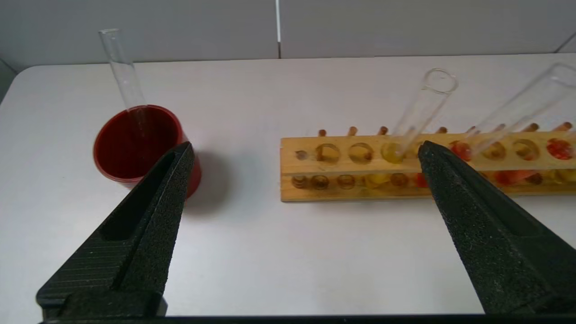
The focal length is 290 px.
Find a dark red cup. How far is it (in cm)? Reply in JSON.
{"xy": [131, 145], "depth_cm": 30.8}
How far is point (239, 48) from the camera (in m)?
0.410
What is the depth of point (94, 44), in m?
0.401
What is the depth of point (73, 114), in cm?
39.4
